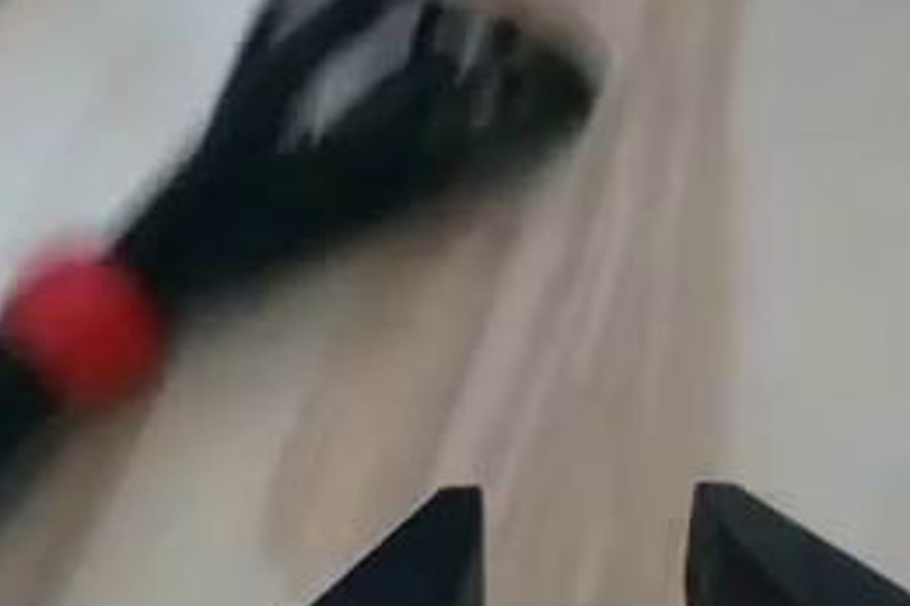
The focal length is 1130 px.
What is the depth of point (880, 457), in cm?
14.6
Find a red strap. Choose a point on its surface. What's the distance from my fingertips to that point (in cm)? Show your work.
Where the fingertips would meet: pixel (587, 530), depth ≈ 10.9 cm
Red strap: pixel (82, 324), depth ≈ 16.5 cm
Forward = object depth - fingertip depth = 16.5 - 10.9 = 5.6 cm
Right of the fingertips ≈ -6.8 cm
Down from the fingertips ≈ -2.0 cm
Total distance = sqrt(forward^2 + right^2 + down^2) = sqrt(5.6^2 + (-6.8)^2 + (-2.0)^2) = 9.0 cm
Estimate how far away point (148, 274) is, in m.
0.171
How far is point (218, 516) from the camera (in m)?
0.162
